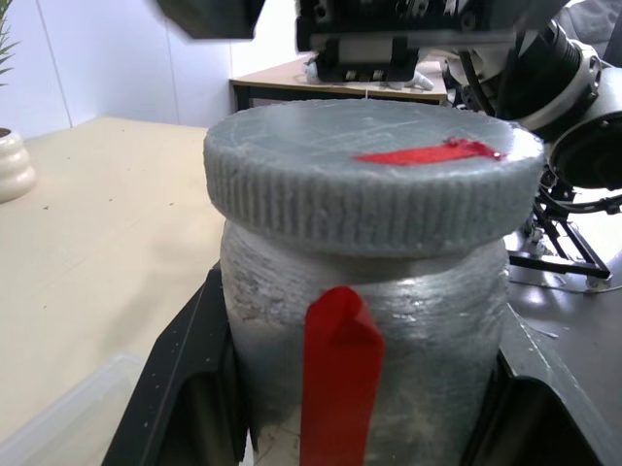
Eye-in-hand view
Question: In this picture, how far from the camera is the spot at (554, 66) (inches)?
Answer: 9.1 in.

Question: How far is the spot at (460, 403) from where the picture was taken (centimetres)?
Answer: Roughly 6.0 cm.

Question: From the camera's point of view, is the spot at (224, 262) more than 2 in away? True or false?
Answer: True

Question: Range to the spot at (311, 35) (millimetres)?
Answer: 119 mm, roughly.

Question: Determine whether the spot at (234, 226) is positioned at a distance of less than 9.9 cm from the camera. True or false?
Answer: True

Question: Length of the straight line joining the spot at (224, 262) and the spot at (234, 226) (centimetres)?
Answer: 0.7 cm or so.

